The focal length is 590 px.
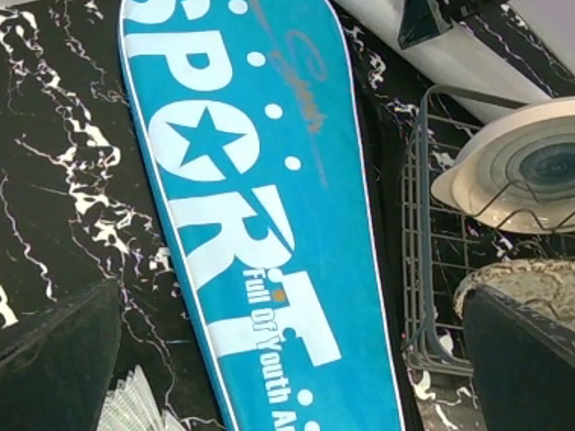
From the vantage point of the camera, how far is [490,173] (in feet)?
1.751

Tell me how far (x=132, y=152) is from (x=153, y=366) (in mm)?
200

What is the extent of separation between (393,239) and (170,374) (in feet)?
0.765

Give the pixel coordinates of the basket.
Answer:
(434, 232)

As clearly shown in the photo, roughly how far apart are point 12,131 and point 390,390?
39.7cm

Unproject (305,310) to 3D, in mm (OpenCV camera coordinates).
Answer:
(15, 79, 495)

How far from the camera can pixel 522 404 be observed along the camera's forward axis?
0.359 ft

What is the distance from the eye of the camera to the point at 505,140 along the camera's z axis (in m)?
0.488

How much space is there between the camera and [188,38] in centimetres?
60.7

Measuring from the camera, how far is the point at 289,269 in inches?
20.11

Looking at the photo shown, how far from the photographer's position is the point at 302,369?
1.535ft

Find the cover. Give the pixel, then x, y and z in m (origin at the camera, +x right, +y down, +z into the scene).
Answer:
(251, 232), at (-0.032, 0.015, 0.520)

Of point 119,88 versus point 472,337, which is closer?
point 472,337

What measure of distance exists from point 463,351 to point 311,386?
0.480 feet

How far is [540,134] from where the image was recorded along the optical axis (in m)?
0.482

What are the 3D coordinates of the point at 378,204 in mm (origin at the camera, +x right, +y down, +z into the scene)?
(87, -11, 564)

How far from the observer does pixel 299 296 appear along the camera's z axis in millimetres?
499

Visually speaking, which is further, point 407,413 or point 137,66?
point 137,66

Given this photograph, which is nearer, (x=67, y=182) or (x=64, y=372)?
(x=64, y=372)
